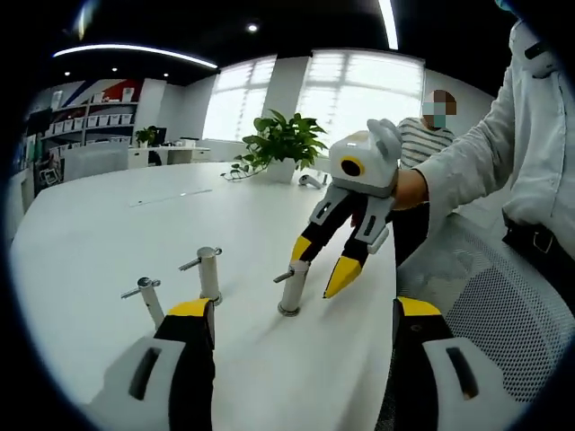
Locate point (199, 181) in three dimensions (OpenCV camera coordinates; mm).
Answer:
(-391, -146, 654)

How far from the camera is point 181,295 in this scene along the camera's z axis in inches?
6.85

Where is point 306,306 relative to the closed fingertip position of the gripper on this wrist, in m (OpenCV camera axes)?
(0.004, 0.046, 0.096)

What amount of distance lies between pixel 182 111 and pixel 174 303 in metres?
5.557

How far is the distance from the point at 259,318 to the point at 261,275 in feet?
0.252

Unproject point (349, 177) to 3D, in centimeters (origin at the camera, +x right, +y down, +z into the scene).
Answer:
(5.4, -4.6, 20.1)

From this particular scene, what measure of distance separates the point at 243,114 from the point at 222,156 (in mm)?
922

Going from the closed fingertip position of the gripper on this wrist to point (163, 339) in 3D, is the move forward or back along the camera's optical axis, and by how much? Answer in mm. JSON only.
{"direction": "back", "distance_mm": 58}

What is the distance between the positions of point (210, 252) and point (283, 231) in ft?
0.793

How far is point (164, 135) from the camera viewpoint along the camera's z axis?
2.630 m

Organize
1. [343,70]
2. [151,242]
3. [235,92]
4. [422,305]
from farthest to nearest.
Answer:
[235,92] → [343,70] → [151,242] → [422,305]

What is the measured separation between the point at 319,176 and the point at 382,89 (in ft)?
5.963

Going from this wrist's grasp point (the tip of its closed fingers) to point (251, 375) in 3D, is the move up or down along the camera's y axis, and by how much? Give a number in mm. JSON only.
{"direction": "down", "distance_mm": 72}

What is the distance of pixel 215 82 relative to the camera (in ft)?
10.371

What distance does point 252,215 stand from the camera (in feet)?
1.460

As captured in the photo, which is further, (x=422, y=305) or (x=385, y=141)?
(x=385, y=141)

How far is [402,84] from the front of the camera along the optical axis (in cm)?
179.8

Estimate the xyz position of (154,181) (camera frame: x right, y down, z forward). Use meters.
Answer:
(-0.549, -0.142, 0.552)

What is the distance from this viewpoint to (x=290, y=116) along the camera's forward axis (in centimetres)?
254.3

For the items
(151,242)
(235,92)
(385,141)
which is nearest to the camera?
(385,141)

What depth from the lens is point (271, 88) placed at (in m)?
2.582

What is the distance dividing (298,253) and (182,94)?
19.550ft

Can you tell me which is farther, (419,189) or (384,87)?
(384,87)

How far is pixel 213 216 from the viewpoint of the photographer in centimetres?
39.2

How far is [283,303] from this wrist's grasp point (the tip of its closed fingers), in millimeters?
85

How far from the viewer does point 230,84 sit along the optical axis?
3031 millimetres

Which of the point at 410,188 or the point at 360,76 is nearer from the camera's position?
the point at 410,188
